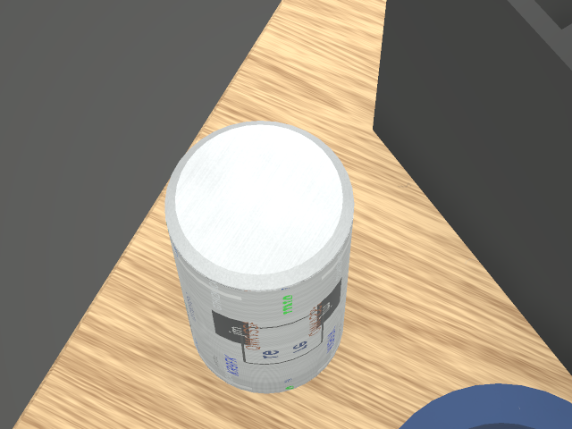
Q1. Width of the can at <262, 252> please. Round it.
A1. 0.06 m

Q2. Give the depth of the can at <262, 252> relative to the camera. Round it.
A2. 0.41 m

